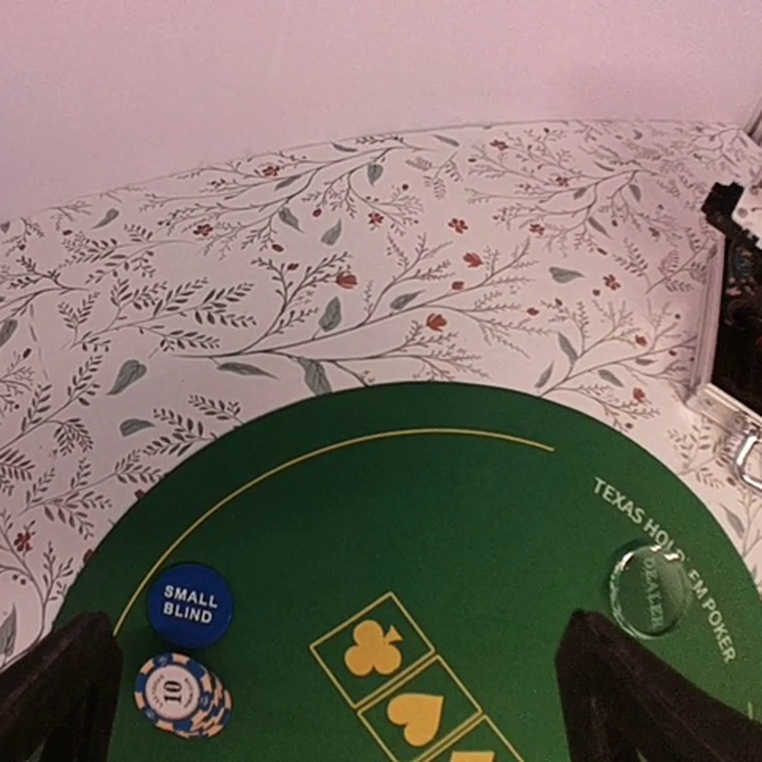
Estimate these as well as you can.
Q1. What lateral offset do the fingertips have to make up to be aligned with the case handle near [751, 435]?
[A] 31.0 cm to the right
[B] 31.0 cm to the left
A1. [A] 31.0 cm to the right

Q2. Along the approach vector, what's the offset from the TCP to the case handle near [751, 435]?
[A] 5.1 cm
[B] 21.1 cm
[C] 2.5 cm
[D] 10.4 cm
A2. [B] 21.1 cm

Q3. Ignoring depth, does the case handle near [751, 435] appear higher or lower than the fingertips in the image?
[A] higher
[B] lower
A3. [A] higher

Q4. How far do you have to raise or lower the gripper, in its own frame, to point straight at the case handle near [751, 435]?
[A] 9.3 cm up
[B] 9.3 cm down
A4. [B] 9.3 cm down

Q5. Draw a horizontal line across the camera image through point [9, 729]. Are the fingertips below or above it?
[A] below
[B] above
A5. [B] above

